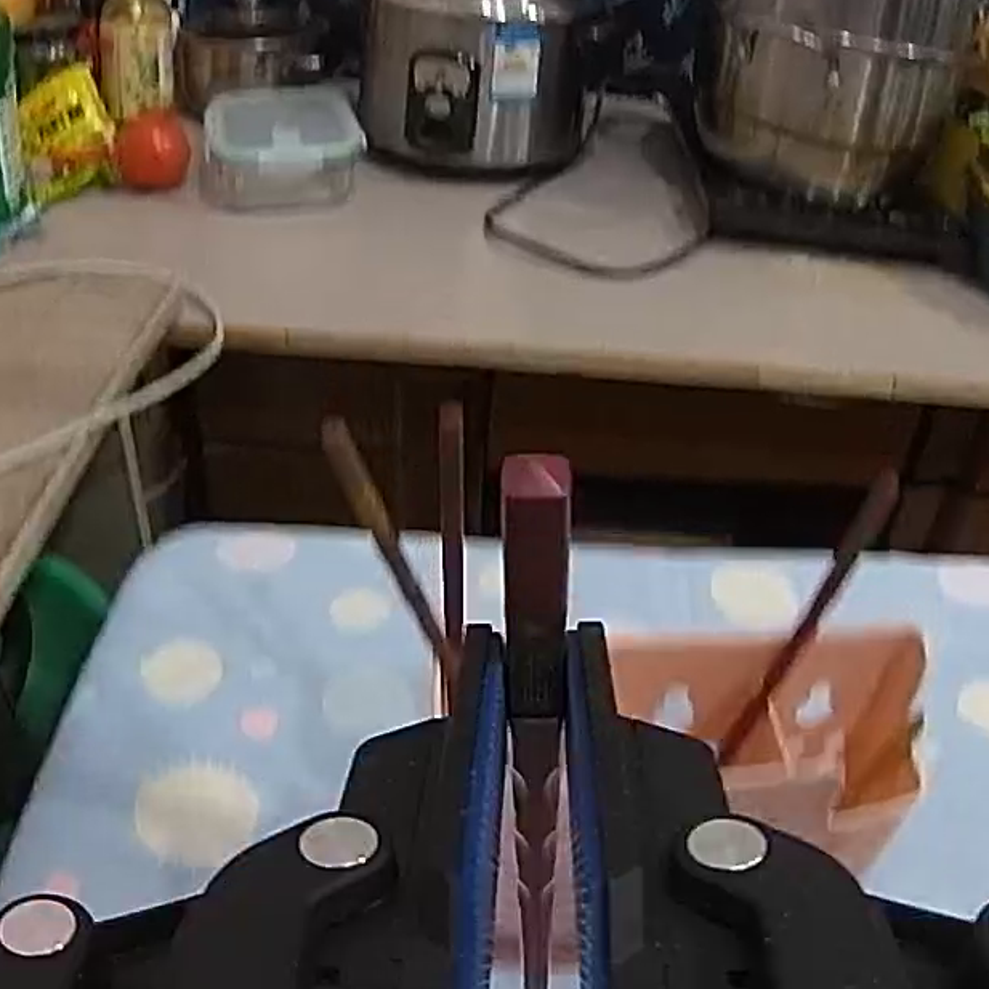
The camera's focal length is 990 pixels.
**The plastic dish bin at <268, 146> less wide than 40 cm? Return a boolean.**
true

